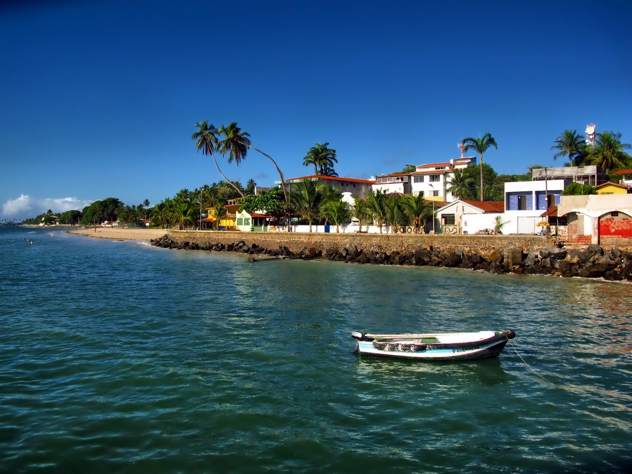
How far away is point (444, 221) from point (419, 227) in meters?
4.76

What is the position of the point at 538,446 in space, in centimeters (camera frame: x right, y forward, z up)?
(410, 774, -386)

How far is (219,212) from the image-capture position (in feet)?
257

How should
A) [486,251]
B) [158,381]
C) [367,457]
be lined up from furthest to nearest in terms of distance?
[486,251] > [158,381] > [367,457]

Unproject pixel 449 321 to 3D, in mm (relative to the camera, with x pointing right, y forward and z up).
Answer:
(5104, 16078, -3232)

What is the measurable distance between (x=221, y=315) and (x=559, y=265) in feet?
74.8

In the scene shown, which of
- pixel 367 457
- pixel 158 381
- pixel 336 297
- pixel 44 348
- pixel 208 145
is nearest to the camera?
pixel 367 457

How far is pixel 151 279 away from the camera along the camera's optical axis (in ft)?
96.0

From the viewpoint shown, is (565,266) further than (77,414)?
Yes

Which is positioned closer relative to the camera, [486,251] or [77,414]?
[77,414]

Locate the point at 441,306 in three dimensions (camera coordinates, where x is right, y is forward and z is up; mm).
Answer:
(5658, 18906, -3114)

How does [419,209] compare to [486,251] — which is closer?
[486,251]

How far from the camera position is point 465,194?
209 ft

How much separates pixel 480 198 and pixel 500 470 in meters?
69.5

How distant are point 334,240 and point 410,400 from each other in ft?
119

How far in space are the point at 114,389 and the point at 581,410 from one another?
10.7 m

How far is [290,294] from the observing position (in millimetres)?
22703

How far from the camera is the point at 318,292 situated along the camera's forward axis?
23.0 metres

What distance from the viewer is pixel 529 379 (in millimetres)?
10711

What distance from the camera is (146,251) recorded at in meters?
55.8

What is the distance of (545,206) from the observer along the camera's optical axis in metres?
42.8

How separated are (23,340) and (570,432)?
52.6 ft

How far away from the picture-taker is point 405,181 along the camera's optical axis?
222ft
